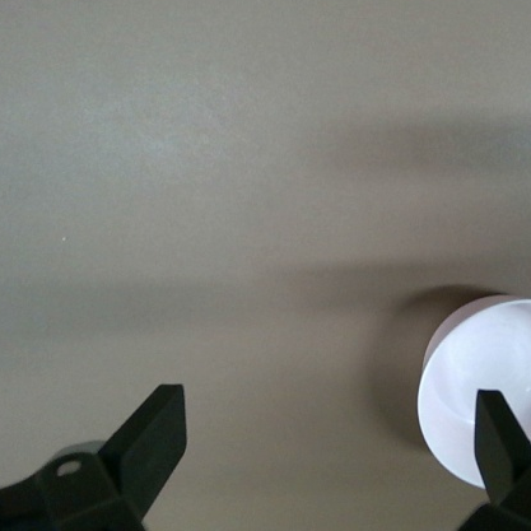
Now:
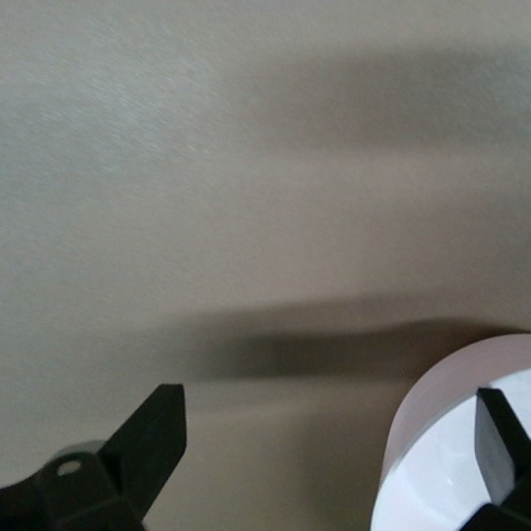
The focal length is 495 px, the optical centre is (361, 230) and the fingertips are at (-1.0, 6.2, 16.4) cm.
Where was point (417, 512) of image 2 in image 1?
[439, 408]
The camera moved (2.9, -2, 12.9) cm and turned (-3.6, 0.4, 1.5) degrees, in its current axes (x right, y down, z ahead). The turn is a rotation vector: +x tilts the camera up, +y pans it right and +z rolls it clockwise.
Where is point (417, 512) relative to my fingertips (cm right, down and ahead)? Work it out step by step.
Match in image 1: (439, 408)
Lens distortion: small
With the camera's turn undone = (439, 408) rotated by (3.6, -0.4, -1.5) degrees = (438, 371)
Disparity in y = 371 - 512 = -141 px
Pixels from centre = 371 - 230 = 141 px
Depth = (focal length * move down - pixels from centre * move ahead) / disparity = (495 * (-2) - 141 * 12.9) / (-141) = (-990 - 1818.9) / (-141) = -2808.9 / (-141) = 19.9 cm
Right of the camera = (x - centre x) * depth / focal length = (417 - 361) * 19.9 / 495 = 2.3 cm
Down from the camera = (y - centre y) * depth / focal length = (512 - 230) * 19.9 / 495 = 11.3 cm
Offset = (right, down, depth) - fingertips = (2.3, 11.3, 19.9) - (-1.0, 6.2, 16.4) = (3.3, 5.1, 3.5) cm
Would the fingertips close on that exact spot? no
